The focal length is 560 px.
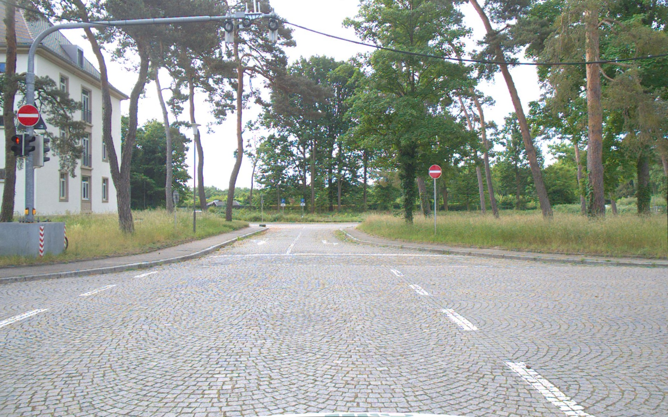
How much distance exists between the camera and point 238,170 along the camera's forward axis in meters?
45.7

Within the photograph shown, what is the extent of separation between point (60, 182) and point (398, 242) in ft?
93.9

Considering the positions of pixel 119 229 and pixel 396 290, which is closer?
pixel 396 290

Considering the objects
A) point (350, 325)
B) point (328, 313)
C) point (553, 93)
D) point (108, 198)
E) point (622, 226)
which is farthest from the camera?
point (108, 198)

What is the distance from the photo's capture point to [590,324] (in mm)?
7385

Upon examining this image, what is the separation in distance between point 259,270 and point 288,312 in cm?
564

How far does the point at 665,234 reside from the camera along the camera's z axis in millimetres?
18460

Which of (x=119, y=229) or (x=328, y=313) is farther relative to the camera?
(x=119, y=229)

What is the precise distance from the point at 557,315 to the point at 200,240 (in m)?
20.8

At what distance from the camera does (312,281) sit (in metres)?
11.7

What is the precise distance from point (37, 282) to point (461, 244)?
15656 mm

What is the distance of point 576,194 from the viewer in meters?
31.5

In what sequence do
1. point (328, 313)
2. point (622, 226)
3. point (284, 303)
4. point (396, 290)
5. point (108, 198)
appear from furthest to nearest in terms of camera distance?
point (108, 198)
point (622, 226)
point (396, 290)
point (284, 303)
point (328, 313)

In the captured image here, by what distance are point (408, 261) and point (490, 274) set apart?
3985mm

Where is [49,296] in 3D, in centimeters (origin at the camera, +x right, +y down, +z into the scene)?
(-508, 152, 982)

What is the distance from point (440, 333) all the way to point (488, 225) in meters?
16.8

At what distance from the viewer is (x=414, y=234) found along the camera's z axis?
26138 millimetres

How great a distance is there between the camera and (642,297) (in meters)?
9.63

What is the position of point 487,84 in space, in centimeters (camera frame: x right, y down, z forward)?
(771, -600, 2927)

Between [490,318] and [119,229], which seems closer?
[490,318]

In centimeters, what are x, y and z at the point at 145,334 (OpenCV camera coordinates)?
(-233, 149, 676)

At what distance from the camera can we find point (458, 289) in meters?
10.7

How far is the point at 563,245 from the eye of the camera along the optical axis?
19580 millimetres
